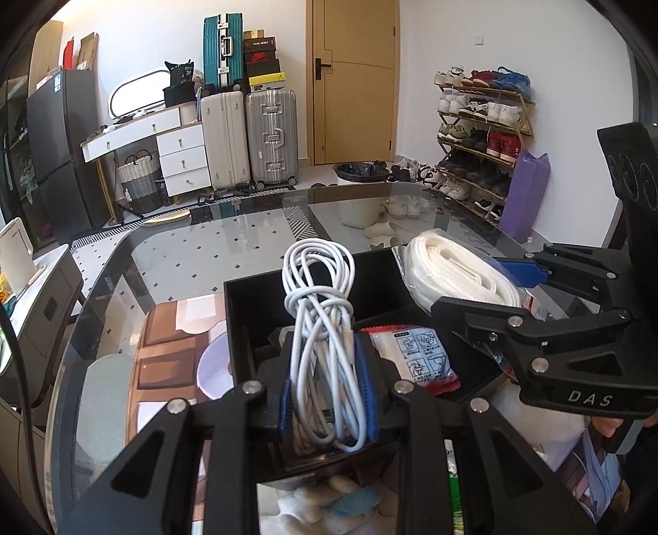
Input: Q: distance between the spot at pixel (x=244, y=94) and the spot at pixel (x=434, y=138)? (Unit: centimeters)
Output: 160.0 centimeters
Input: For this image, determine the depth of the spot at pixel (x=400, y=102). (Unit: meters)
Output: 2.066 meters
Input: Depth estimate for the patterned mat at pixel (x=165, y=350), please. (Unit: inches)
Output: 7.4 inches
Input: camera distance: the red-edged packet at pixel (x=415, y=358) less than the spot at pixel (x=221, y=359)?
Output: yes
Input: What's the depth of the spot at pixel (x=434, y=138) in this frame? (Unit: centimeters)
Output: 185.8 centimeters
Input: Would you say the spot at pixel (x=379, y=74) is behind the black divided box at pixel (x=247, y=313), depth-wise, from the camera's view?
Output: yes
